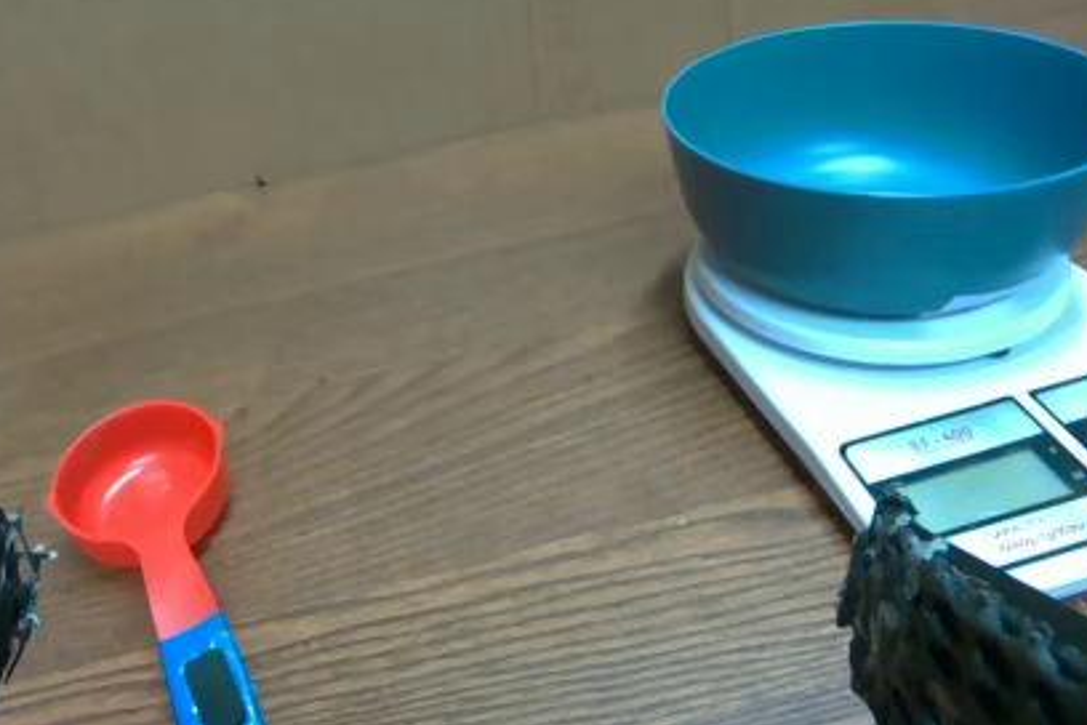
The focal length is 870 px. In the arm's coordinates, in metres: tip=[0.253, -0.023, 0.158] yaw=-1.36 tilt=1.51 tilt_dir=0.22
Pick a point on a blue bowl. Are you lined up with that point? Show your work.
Blue bowl: at (901, 150)
Where the gripper would land if lowered straight down: below the image
Offset right in the image ≈ 0.199 m
Offset up in the image ≈ 0.306 m
Image right, in the arm's axes = (cos(yaw), sin(yaw)) = (cos(-1.36), sin(-1.36)) = (0.209, -0.978)
Image up, in the arm's axes = (-sin(yaw), cos(yaw)) = (0.978, 0.209)
Move = offset right * image right + offset up * image up = 0.199 * (0.209, -0.978) + 0.306 * (0.978, 0.209) = (0.341, -0.131) m
Goal = tip + move = (0.253, -0.023) + (0.341, -0.131) = (0.594, -0.154) m
Length of the move = sqrt(0.341^2 + (-0.131)^2) = 0.365 m
Lined up (within 0.02 m)? 0.365 >= 0.02, so no
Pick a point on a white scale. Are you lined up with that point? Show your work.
White scale: at (1077, 438)
Where the gripper would land if lowered straight down: below the image
Offset right in the image ≈ 0.190 m
Offset up in the image ≈ 0.148 m
Image right, in the arm's axes = (cos(yaw), sin(yaw)) = (cos(-1.36), sin(-1.36)) = (0.209, -0.978)
Image up, in the arm's axes = (-sin(yaw), cos(yaw)) = (0.978, 0.209)
Move = offset right * image right + offset up * image up = 0.190 * (0.209, -0.978) + 0.148 * (0.978, 0.209) = (0.184, -0.155) m
Goal = tip + move = (0.253, -0.023) + (0.184, -0.155) = (0.437, -0.178) m
Length of the move = sqrt(0.184^2 + (-0.155)^2) = 0.241 m
Lined up (within 0.02 m)? 0.241 >= 0.02, so no
